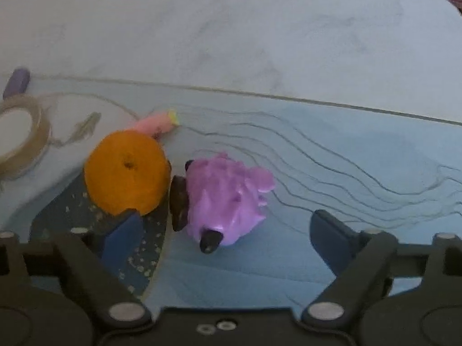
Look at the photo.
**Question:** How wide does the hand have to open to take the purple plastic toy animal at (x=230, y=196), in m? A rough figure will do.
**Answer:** 0.05 m

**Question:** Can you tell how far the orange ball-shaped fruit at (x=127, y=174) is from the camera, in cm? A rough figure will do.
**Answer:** 18 cm

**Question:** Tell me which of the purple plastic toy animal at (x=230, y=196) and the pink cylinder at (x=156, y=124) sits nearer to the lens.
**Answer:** the purple plastic toy animal

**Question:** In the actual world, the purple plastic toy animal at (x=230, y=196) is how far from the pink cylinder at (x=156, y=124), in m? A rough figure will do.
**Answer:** 0.10 m

